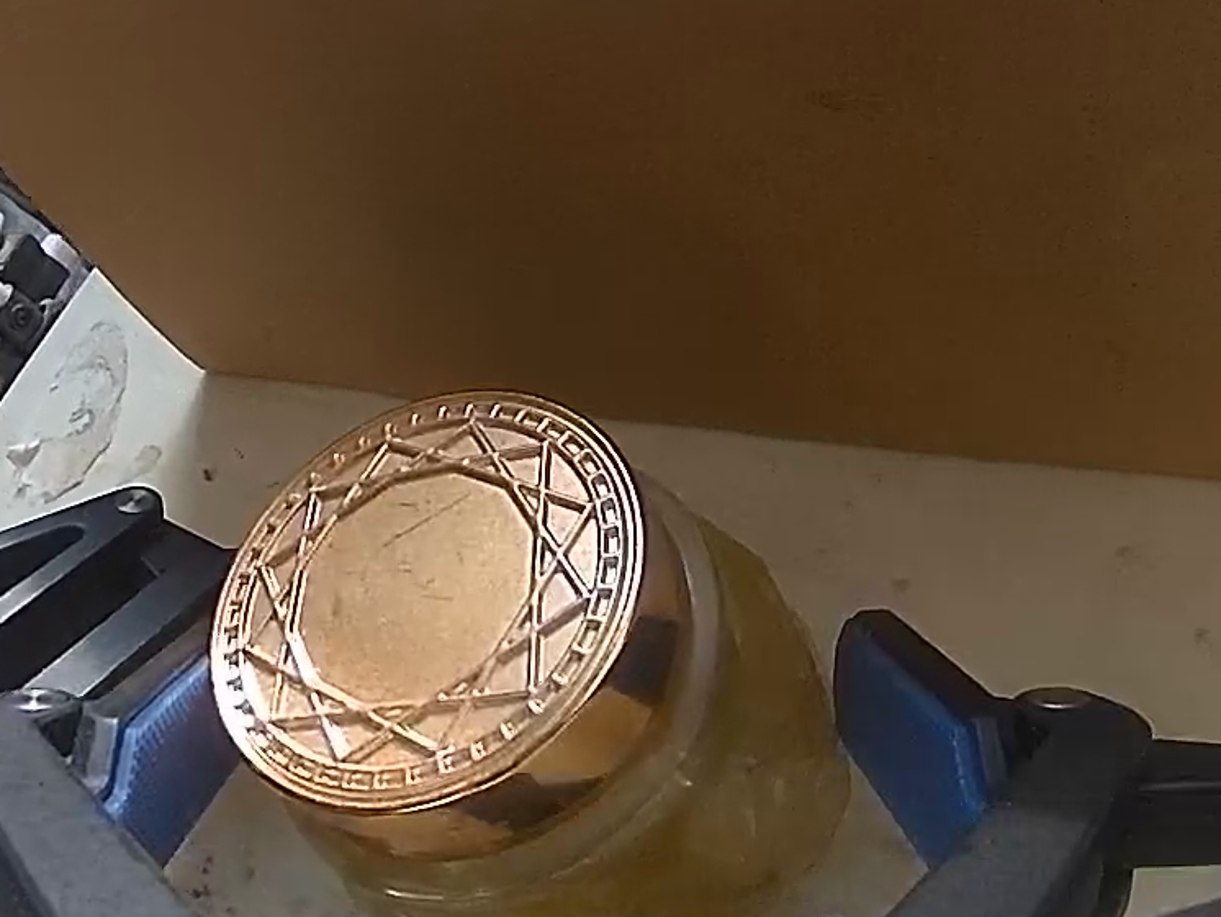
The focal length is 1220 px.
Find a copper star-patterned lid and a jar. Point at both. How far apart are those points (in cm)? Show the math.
Copper star-patterned lid: pixel (450, 619), depth ≈ 11.8 cm
Jar: pixel (540, 709), depth ≈ 10.7 cm
Offset across the image ≈ 1.1 cm
Depth offset = 11.8 − 10.7 = 1.1 cm
Total distance = √(offset across the image² + depth offset²) = √(1.1² + 1.1²) = 1.6 cm
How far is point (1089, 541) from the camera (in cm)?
17.0
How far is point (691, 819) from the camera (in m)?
0.12
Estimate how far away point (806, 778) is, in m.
0.13
